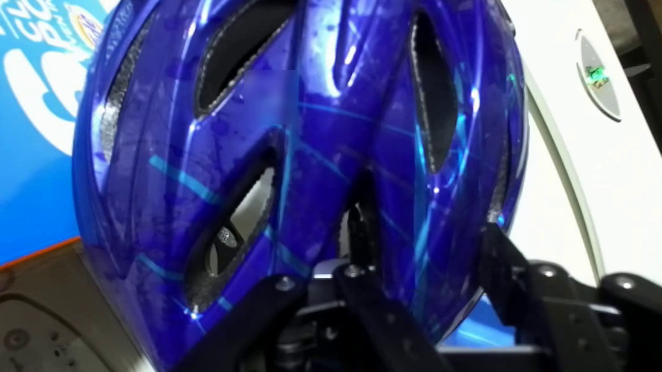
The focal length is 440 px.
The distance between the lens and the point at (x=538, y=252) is 0.390 m.
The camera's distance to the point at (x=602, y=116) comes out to 0.406 m.
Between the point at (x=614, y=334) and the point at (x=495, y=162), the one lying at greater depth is the point at (x=495, y=162).
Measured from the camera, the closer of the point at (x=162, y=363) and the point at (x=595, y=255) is the point at (x=162, y=363).
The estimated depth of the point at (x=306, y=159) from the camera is 0.130 m.
